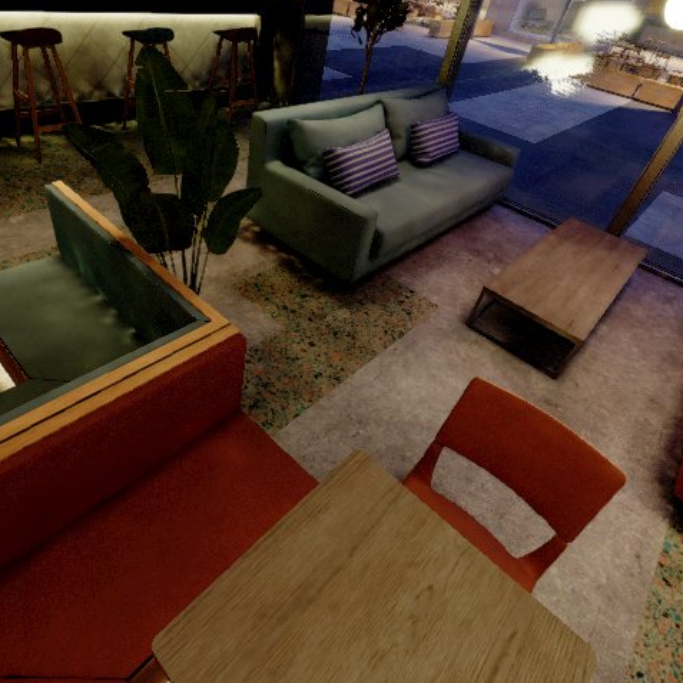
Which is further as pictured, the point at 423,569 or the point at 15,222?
the point at 15,222

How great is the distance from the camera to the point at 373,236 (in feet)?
9.28

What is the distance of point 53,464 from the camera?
1.08 metres

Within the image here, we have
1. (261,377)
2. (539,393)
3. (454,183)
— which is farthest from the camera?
(454,183)

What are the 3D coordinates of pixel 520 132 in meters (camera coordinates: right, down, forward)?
(3.15, -3.75, 8.21)

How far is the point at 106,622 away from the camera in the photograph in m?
1.14

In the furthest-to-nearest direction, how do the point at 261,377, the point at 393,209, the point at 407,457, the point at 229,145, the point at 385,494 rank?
the point at 393,209 → the point at 261,377 → the point at 407,457 → the point at 229,145 → the point at 385,494

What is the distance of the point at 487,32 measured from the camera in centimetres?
1771

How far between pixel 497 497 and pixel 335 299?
146 centimetres

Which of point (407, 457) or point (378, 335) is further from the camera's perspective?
point (378, 335)

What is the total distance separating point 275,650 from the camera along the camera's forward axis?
908mm

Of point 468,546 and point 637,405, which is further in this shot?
point 637,405

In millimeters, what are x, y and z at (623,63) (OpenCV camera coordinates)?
(7880, -7874, 13112)

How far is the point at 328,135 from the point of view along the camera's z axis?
297cm

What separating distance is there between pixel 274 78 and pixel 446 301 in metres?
4.26

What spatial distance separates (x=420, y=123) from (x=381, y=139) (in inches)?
22.8

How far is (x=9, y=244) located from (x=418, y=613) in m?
3.12

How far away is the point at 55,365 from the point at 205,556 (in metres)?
0.92

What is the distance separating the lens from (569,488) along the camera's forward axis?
54.3 inches

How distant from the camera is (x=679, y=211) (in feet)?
21.6

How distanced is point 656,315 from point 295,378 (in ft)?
9.34

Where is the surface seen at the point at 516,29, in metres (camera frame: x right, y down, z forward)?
(7.34, -13.29, 19.21)

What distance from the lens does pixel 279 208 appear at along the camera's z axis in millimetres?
3039
